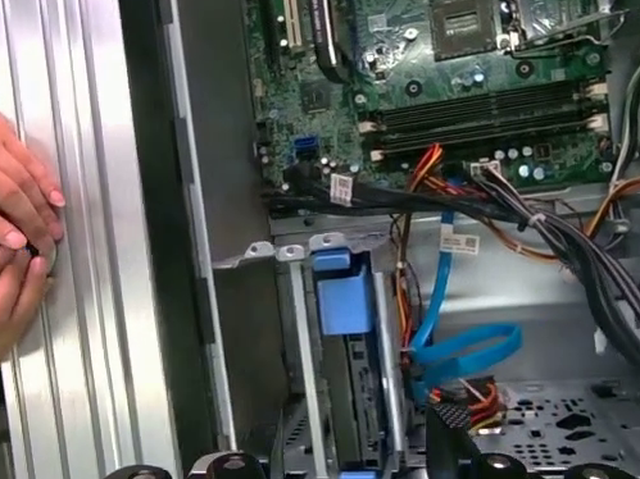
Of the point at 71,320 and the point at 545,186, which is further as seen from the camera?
the point at 71,320

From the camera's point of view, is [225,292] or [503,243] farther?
[503,243]

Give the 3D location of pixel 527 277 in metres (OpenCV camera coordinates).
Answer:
(0.150, 0.027, 0.366)

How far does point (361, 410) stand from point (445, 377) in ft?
0.191

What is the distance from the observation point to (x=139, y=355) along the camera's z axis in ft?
1.472

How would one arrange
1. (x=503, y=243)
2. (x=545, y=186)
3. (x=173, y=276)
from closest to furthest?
(x=173, y=276) → (x=545, y=186) → (x=503, y=243)

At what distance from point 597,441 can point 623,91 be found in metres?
0.223

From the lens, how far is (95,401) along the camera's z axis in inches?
18.39

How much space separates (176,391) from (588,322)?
0.283 meters

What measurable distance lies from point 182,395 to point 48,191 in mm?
289

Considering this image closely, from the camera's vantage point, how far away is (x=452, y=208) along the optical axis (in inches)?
11.94

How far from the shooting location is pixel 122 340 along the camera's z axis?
45.3 centimetres

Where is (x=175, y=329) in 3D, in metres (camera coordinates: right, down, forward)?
(-0.068, 0.043, 0.241)

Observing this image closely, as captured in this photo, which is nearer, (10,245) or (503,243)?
(503,243)

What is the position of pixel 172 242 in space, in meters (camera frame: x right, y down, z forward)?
(-0.069, 0.001, 0.239)

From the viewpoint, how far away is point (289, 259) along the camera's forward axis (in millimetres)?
242

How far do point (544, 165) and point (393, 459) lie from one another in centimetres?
21.5

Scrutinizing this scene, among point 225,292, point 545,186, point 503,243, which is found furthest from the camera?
point 503,243

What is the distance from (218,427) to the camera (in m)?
0.246

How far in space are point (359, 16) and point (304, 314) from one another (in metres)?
0.234

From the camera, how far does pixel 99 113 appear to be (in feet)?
1.453

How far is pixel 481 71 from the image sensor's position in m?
0.345

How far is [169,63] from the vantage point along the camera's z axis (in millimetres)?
239
